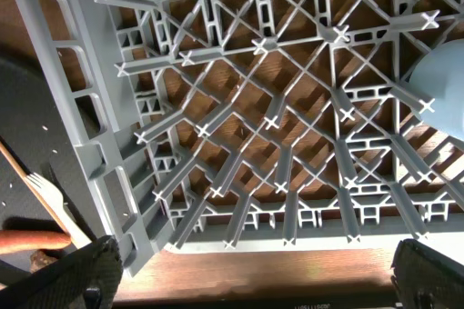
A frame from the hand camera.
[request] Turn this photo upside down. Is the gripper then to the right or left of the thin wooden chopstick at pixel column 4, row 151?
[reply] Left
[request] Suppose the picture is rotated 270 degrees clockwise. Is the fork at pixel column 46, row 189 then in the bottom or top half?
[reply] Bottom
